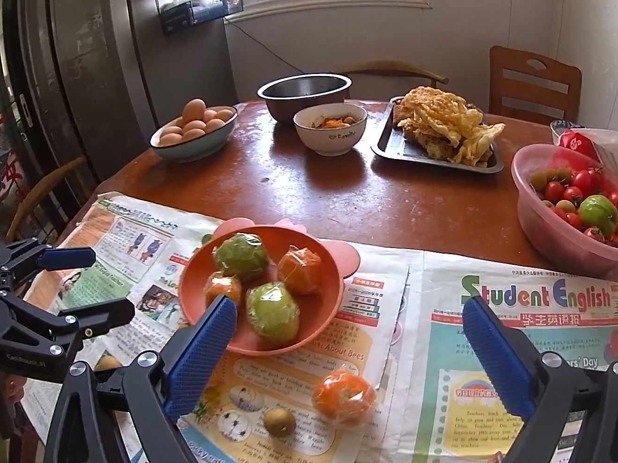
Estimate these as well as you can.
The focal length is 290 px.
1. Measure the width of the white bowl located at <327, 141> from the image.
10.2 centimeters
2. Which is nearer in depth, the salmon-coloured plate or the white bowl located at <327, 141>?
the salmon-coloured plate
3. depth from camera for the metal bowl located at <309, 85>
59.4 centimeters
